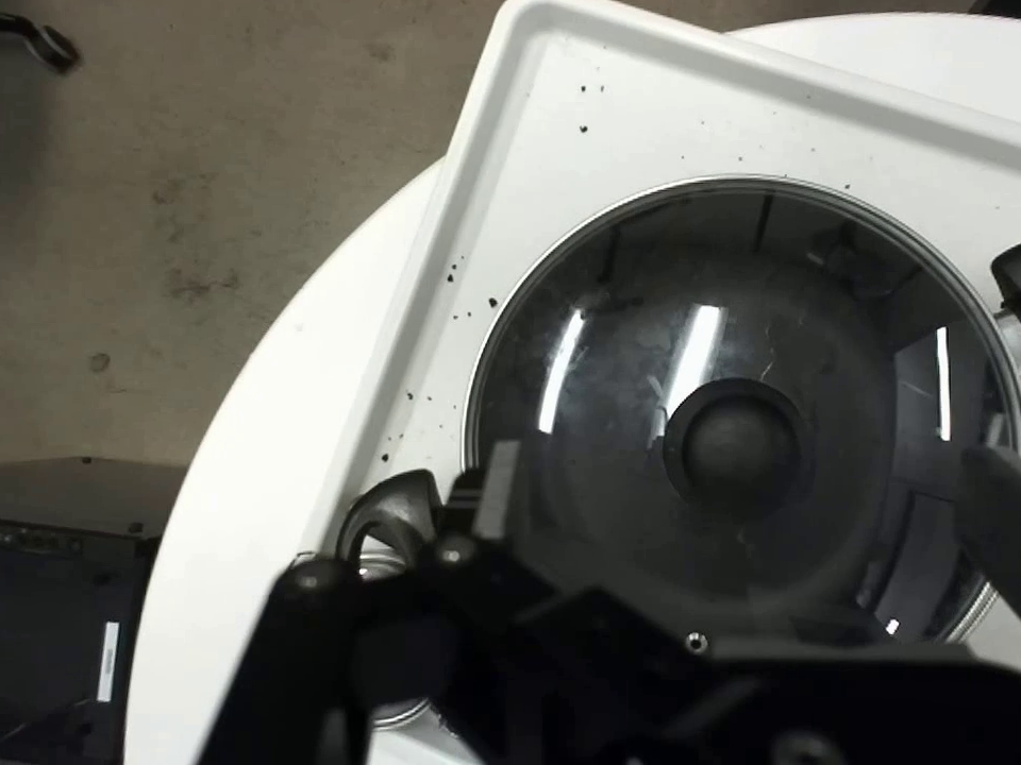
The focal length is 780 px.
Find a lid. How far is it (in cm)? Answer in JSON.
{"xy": [693, 474], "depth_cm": 30.1}
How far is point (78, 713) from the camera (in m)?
0.733
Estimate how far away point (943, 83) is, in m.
0.449
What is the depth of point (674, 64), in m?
0.462
